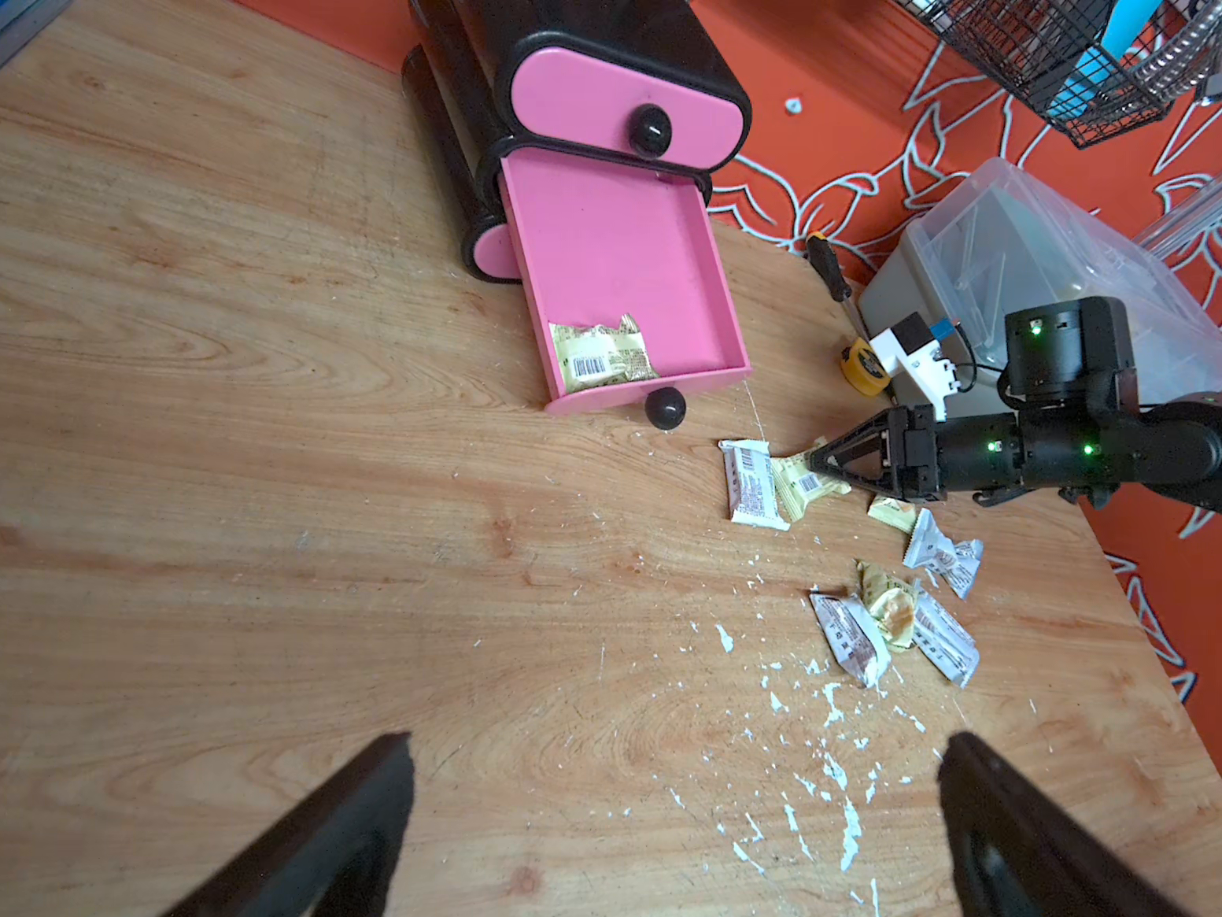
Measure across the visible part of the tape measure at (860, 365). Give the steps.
Actual size: about 6.1 cm
Edges: (847, 346), (879, 393)
Size in pixels = sqrt((879 - 847)^2 + (393 - 346)^2) = 57 px
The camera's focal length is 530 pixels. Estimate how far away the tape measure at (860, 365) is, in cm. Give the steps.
Distance from the camera = focal length * actual size / size in pixels = 530 * 6.1 / 57 = 56.7 cm
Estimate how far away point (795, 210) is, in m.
0.648
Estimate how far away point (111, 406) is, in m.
0.264
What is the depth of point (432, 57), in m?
0.403
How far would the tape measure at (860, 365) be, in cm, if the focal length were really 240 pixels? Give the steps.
Distance from the camera = focal length * actual size / size in pixels = 240 * 6.1 / 57 = 25.7 cm
